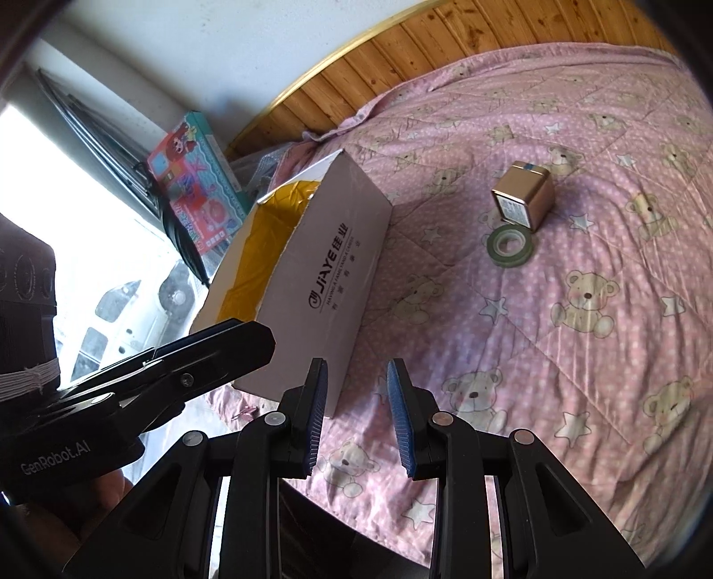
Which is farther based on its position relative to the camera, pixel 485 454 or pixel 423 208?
pixel 423 208

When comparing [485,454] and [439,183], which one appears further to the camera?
[439,183]

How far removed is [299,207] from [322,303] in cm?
24.3

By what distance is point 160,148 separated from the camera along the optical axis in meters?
0.730

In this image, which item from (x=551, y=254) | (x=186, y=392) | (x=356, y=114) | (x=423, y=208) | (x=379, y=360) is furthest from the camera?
(x=356, y=114)

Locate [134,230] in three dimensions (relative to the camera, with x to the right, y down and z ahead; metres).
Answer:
(-3.164, -0.934, 2.965)

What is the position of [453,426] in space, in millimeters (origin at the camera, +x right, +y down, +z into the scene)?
(30, 39, 72)

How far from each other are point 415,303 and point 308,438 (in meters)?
0.222

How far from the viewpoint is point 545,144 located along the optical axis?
25.4cm

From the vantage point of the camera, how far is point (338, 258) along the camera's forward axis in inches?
11.68

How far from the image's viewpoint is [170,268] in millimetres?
3964

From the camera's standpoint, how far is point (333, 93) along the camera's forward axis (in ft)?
2.068

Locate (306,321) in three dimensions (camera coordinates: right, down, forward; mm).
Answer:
(-44, 25, 259)

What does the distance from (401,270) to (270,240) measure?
276 millimetres

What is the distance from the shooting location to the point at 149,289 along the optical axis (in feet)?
12.163

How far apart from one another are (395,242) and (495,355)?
202 millimetres

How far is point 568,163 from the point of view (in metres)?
0.221

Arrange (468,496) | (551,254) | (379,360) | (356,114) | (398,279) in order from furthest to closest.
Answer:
(356,114), (398,279), (379,360), (551,254), (468,496)

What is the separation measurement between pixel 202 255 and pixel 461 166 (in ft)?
3.092

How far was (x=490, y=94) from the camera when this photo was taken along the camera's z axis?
38.5 cm

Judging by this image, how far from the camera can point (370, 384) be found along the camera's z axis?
0.876 feet

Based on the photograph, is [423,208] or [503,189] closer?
[503,189]

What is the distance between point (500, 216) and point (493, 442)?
260 mm
